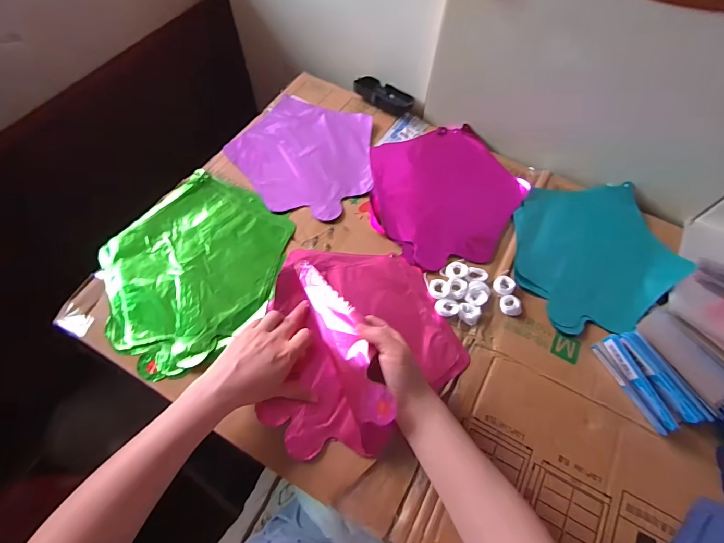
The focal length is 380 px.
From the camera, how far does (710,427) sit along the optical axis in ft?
1.49

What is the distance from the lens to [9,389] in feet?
3.45

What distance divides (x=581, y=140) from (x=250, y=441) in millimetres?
656

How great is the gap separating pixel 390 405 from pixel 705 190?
57.0cm

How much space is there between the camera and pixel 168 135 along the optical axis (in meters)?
0.98

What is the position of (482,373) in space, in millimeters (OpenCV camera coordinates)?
(149, 127, 471)

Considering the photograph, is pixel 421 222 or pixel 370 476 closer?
pixel 370 476

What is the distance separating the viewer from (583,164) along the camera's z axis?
0.64 metres

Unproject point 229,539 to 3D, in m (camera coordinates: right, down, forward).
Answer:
(-0.229, 0.461, 0.654)

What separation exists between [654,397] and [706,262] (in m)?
0.26

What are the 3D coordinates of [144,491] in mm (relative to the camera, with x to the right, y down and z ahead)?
(-208, 210, 363)

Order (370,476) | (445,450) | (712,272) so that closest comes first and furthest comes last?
(445,450)
(370,476)
(712,272)

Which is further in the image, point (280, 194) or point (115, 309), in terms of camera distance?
point (280, 194)

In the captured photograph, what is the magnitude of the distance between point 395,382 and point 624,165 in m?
0.53

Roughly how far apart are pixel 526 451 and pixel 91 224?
112.0 centimetres

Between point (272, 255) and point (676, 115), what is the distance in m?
0.61

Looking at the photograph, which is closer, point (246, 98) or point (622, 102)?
point (622, 102)

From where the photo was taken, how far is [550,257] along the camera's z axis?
1.835 ft

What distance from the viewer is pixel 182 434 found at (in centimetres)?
36.9

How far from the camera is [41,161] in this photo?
33.01 inches

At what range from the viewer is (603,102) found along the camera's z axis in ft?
1.89

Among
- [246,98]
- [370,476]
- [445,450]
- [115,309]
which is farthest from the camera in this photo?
[246,98]

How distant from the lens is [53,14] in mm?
692
